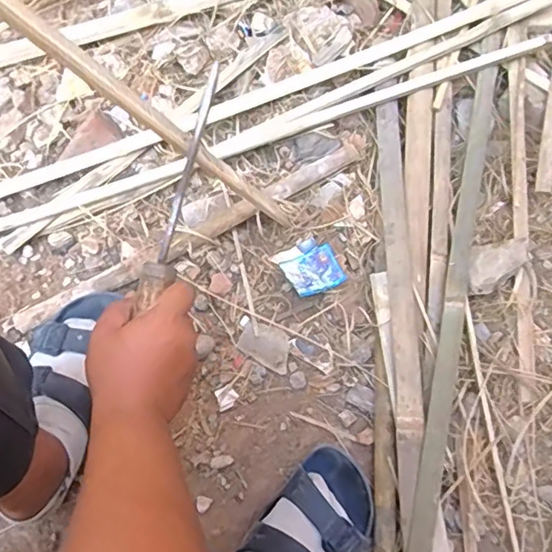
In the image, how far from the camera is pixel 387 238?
685 mm

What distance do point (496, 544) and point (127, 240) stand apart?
587 millimetres

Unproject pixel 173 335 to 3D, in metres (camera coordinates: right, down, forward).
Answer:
(-0.084, 0.049, 0.445)

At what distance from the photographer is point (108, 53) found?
0.799 metres

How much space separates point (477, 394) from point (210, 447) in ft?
1.079

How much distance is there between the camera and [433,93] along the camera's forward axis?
732mm

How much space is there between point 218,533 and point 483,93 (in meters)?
0.653

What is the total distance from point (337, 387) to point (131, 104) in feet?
1.355

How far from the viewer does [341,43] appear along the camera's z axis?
0.779 m

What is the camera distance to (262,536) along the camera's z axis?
0.562 m

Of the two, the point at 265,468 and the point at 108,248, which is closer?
the point at 265,468

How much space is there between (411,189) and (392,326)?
0.625 feet

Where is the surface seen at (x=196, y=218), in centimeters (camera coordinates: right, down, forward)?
(-10.9, -7.8, 73.5)

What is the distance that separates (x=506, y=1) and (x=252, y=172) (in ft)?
1.368

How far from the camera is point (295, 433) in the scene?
0.670m

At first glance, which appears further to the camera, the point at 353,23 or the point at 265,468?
the point at 353,23

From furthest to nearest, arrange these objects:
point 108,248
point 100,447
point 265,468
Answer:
point 108,248, point 265,468, point 100,447

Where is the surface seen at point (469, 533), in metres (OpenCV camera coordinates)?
(0.221, 0.295, 0.617)

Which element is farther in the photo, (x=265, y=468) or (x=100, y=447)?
(x=265, y=468)

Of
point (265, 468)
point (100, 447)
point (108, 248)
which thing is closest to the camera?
point (100, 447)

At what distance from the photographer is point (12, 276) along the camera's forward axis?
0.735 meters

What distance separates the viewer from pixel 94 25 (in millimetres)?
797

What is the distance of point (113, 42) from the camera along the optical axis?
2.624ft
